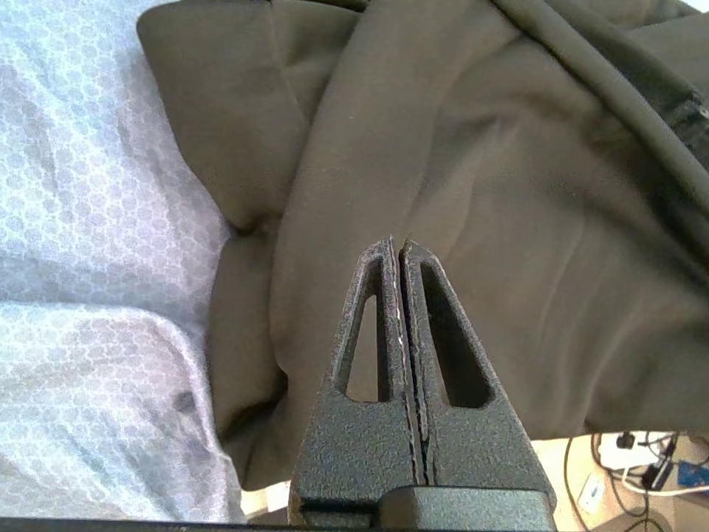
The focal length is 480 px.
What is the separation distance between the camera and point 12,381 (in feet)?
0.601

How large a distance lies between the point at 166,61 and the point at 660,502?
4.907 ft

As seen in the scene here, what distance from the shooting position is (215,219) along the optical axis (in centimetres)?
23.8

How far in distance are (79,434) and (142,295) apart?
64mm

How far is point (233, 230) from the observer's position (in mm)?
241

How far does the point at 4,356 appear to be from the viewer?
0.582ft

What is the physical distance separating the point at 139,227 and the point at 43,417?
89mm

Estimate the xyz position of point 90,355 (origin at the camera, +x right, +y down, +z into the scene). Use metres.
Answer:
(-0.109, 0.036, 0.197)

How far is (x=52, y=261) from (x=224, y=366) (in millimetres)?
86

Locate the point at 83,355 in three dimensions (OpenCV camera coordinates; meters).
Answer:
(-0.111, 0.036, 0.195)

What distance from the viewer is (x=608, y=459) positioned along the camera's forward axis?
3.955 ft

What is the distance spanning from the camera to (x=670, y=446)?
4.008 ft

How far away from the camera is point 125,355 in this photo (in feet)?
0.676

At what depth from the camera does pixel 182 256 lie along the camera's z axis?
0.752ft

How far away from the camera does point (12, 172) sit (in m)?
0.200

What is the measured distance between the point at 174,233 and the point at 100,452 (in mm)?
103

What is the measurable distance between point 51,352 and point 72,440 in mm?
45

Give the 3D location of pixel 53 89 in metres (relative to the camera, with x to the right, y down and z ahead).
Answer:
(-0.130, -0.077, 0.207)
